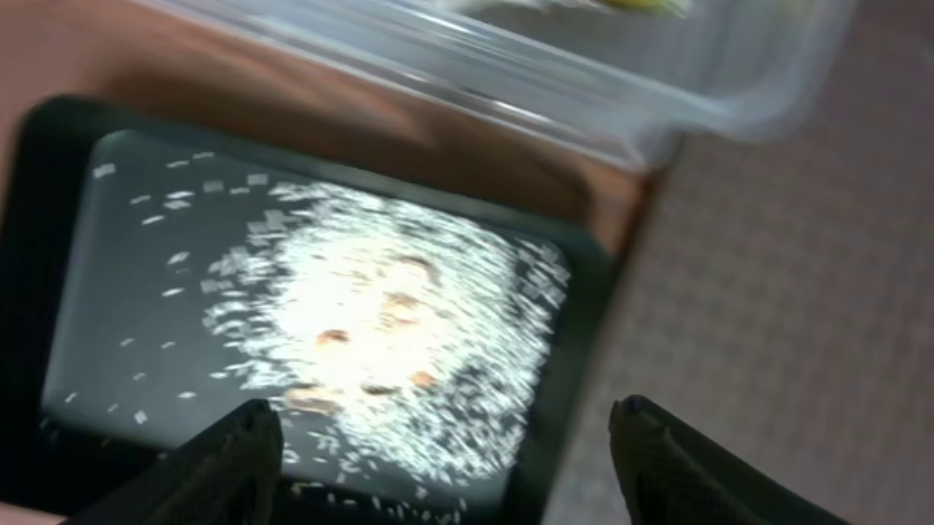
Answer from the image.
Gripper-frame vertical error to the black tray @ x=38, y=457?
Move 0.136 meters down.
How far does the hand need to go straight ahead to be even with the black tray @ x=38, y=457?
0.110 meters or so.
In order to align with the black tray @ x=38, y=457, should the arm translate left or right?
left
